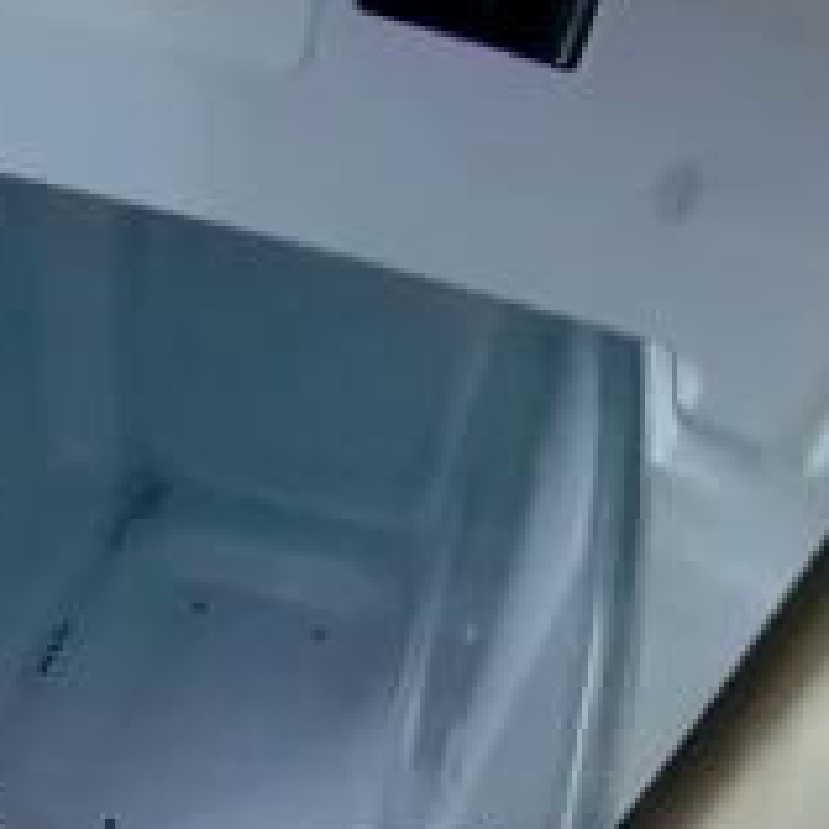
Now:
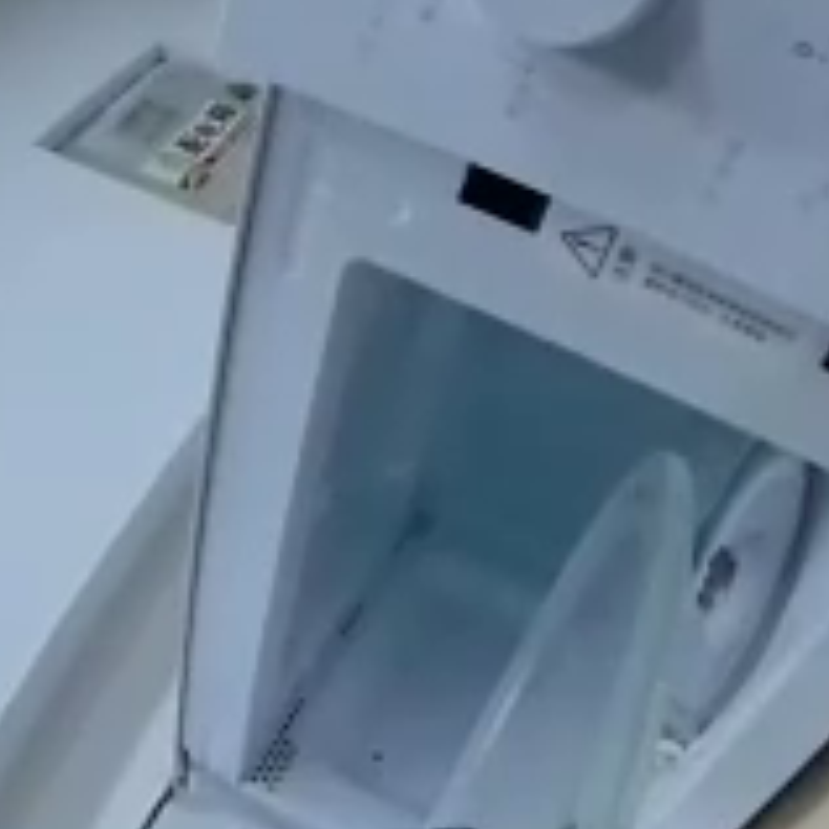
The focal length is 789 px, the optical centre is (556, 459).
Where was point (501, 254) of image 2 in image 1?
out of view
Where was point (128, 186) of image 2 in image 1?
out of view
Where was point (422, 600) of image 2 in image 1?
[161, 597]
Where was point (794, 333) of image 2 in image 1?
out of view
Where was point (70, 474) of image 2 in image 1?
out of view
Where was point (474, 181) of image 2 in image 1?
out of view
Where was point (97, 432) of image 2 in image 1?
out of view
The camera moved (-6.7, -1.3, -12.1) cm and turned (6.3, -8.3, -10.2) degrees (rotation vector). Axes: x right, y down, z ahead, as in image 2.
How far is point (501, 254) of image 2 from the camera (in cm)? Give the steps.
Same point in image 1: out of view, so can't triangulate
Estimated depth ≈ 19.7 cm
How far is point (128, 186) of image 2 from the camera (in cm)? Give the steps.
Same point in image 1: out of view, so can't triangulate
Estimated depth ≈ 145.9 cm
